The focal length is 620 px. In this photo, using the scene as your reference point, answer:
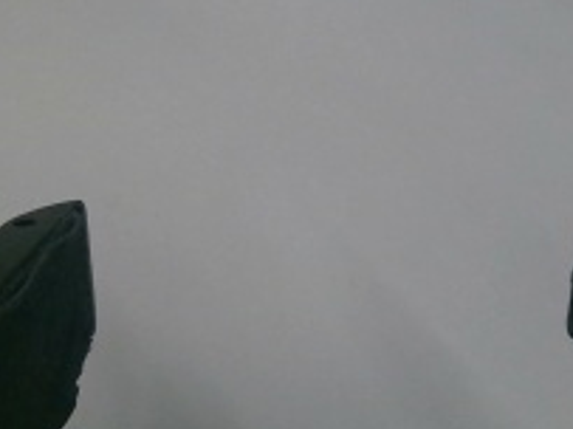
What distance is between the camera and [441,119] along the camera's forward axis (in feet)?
0.787

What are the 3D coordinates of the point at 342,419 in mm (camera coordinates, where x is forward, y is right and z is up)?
(146, 13, -48)

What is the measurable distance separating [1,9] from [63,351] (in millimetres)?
160

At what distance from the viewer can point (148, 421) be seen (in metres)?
0.132

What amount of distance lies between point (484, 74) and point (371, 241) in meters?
0.128

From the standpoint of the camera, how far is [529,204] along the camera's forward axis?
0.728 ft

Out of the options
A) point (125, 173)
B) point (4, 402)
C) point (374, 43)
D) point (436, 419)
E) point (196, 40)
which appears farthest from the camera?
point (374, 43)

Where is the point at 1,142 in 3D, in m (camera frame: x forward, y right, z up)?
(0.167, -0.079, 0.020)

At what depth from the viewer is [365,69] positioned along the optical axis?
0.247 meters

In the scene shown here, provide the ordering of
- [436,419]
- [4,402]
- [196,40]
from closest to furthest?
[4,402], [436,419], [196,40]

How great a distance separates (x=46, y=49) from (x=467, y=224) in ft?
0.490

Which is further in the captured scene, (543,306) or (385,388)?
(543,306)

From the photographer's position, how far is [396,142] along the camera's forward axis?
0.728 feet

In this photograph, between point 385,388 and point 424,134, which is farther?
point 424,134

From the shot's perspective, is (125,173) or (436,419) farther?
(125,173)

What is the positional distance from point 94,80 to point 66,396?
0.131m

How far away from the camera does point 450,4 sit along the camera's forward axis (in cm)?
31.1

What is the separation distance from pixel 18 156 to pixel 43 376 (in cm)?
10.2

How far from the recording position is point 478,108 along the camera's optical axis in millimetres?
253

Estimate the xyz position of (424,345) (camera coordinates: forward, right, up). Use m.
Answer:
(0.167, 0.037, -0.035)

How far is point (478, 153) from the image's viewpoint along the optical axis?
0.232 m

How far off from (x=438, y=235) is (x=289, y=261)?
0.054 metres

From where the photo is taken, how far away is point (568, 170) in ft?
0.803
